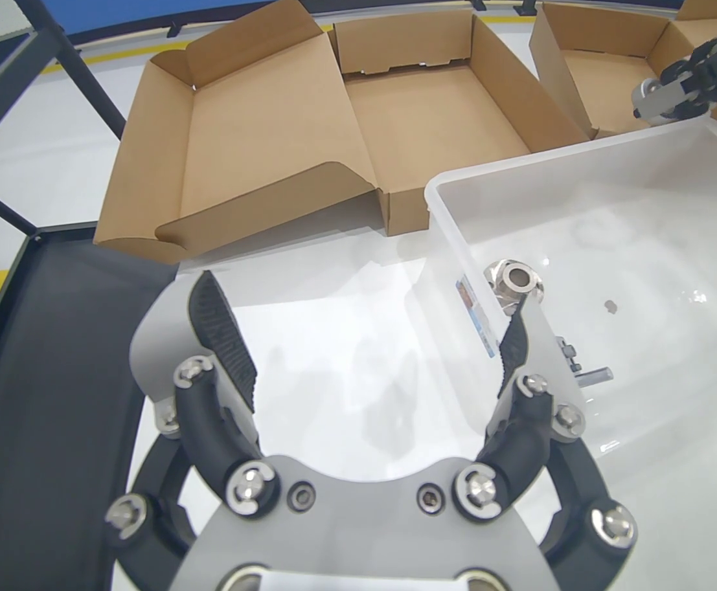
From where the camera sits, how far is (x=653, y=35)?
1.301ft

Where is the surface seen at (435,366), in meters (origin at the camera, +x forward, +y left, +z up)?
(0.261, -0.064, -0.058)

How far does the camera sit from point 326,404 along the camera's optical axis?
249 millimetres

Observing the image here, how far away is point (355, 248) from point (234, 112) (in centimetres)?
24.1

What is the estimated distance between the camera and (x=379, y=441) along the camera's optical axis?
0.24 metres

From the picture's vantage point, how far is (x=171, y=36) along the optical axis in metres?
1.06

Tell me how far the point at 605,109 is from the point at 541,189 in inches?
10.17

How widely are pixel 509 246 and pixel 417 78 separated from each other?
0.959 feet

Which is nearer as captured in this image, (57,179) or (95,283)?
(95,283)

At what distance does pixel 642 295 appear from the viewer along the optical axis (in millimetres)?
289

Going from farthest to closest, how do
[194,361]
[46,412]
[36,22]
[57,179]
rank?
[57,179] > [46,412] > [36,22] > [194,361]

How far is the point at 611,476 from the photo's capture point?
0.734 feet

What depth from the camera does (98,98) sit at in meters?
0.36

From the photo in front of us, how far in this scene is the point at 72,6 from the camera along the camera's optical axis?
1033 millimetres

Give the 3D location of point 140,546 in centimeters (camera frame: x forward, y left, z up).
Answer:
(6.2, 4.6, -5.3)

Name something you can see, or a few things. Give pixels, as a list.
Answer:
- bin [563,153]

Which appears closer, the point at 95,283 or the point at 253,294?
the point at 253,294

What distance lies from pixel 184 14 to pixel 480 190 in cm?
153.1
